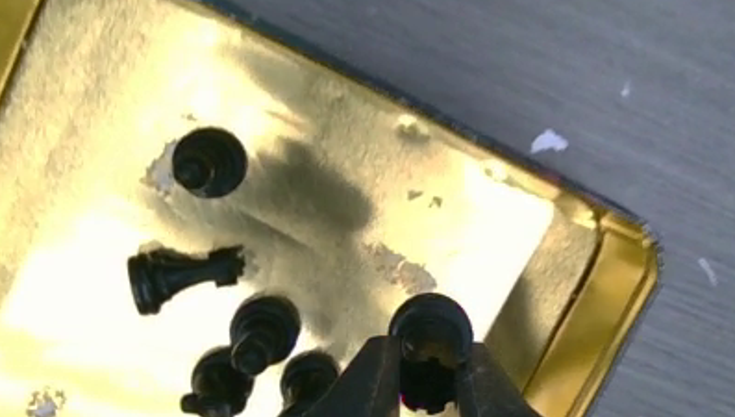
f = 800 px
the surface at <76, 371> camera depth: 236 millimeters
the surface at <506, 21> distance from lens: 231 millimeters
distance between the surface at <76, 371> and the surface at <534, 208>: 141 millimeters
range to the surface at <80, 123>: 229 millimeters
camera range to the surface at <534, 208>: 232 millimeters
